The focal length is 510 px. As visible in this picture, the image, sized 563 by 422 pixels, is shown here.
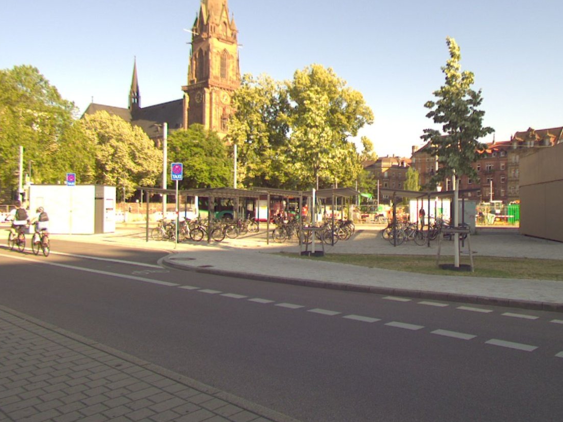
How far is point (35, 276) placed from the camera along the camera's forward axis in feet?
39.3

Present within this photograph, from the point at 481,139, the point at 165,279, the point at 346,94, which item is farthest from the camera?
the point at 346,94

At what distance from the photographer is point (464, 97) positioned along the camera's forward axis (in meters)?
12.9

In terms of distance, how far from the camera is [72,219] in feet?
100

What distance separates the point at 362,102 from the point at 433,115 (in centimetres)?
5217

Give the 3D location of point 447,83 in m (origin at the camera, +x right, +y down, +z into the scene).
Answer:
(4.47, -3.33, 13.11)

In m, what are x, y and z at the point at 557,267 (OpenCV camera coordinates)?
(8.82, 1.77, 15.43)

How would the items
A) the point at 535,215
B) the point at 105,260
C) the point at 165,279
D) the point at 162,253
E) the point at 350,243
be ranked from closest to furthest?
the point at 165,279, the point at 105,260, the point at 162,253, the point at 350,243, the point at 535,215

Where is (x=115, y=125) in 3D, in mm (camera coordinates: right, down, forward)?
(-25841, -13076, 82624)

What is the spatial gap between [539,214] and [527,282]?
17776 millimetres

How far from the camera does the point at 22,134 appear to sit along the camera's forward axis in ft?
233

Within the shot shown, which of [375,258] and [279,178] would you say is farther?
[279,178]

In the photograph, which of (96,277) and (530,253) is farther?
(530,253)

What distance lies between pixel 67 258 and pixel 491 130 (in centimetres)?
1340

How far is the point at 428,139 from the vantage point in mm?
13336

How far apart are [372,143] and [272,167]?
14.3m

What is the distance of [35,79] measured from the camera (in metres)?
76.2

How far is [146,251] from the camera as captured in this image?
1899 cm

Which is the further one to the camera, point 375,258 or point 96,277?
point 375,258

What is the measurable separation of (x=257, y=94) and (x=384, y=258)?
187ft

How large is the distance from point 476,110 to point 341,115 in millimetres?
54831

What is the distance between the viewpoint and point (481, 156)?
1306 cm

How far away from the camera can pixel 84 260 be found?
16.6 meters
